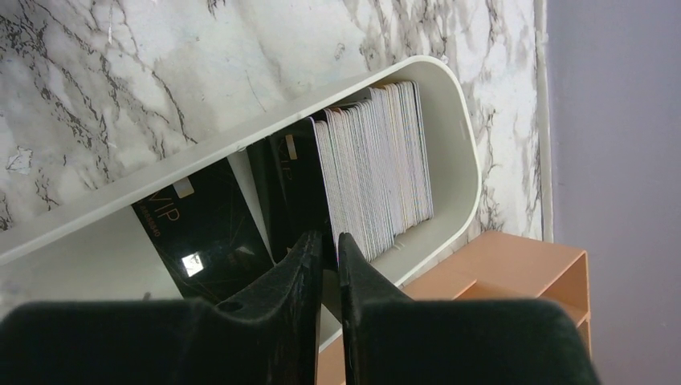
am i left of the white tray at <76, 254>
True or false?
false

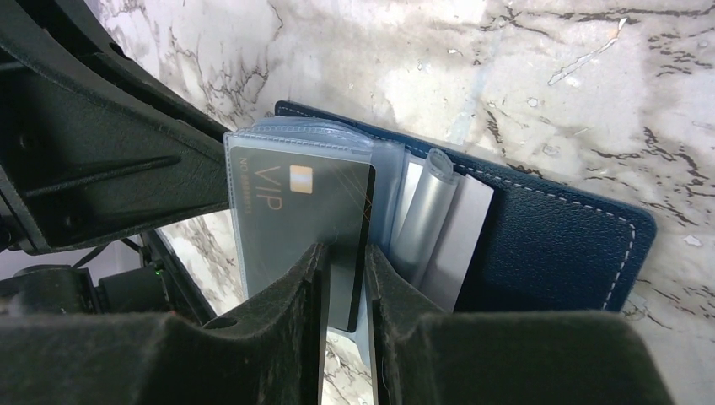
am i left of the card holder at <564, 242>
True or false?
true

